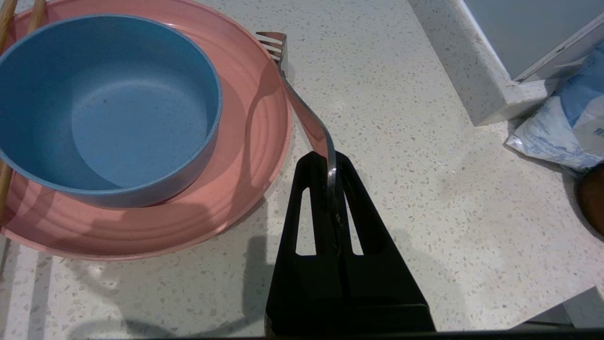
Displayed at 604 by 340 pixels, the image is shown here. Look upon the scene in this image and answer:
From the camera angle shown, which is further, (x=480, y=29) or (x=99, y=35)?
(x=480, y=29)

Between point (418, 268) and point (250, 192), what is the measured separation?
138mm

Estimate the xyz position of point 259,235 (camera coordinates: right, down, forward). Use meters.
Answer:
(-0.028, 0.043, 0.214)

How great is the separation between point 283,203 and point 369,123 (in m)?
0.109

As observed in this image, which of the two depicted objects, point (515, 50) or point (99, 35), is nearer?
point (99, 35)

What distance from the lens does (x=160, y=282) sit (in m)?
0.191

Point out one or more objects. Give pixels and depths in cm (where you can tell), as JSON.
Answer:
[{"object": "pale-pink plate", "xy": [255, 142], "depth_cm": 22.2}, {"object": "steel fork", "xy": [302, 108]}, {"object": "blue-grey bowl", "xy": [109, 104], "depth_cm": 21.0}]

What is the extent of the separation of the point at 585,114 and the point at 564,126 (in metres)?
0.017

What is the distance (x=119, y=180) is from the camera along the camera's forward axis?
19.8 cm

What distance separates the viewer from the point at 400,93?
296 millimetres

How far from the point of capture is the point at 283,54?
0.252 metres

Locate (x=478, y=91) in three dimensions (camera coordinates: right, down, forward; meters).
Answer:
(0.174, -0.079, 0.298)

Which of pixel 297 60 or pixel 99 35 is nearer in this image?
pixel 99 35

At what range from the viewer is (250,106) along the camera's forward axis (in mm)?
235

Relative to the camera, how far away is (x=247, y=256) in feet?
0.679

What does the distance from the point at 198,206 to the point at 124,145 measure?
0.212 ft

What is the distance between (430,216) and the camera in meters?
0.251

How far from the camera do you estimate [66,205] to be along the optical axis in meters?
0.186
